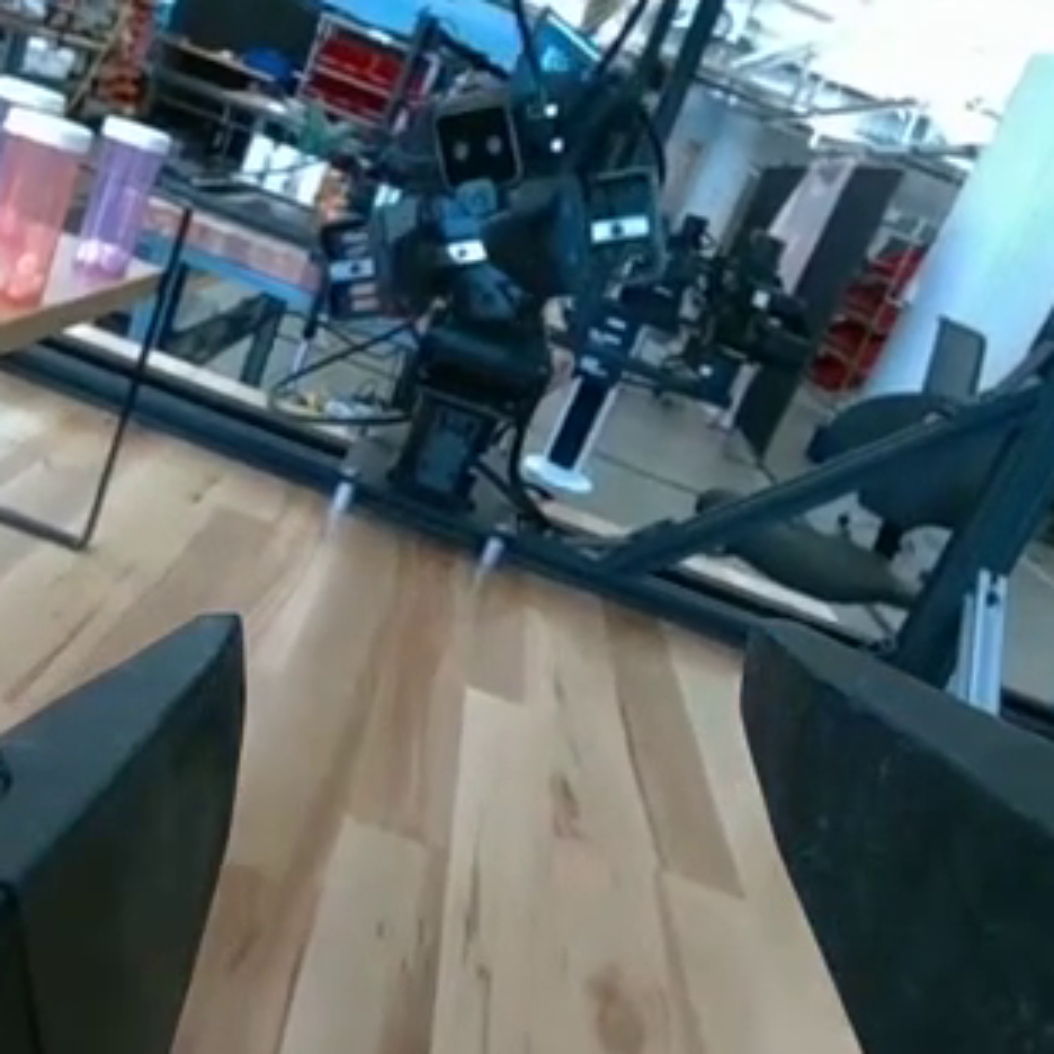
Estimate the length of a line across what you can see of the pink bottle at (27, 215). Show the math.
Actual size ≈ 6.4 cm
Opposite edges: (7, 306), (50, 115)
Apparent size = √((50 - 7)² + (306 - 115)²) = 196 px
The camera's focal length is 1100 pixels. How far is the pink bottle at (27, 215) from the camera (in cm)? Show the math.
Depth = focal length × actual size / apparent size = 1100 × 6.4 / 196 = 35.9 cm
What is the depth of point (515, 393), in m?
0.733
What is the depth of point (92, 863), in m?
0.066
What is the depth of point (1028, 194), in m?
4.548
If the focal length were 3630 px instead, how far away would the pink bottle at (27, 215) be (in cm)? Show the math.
Depth = focal length × actual size / apparent size = 3630 × 6.4 / 196 = 118.5 cm
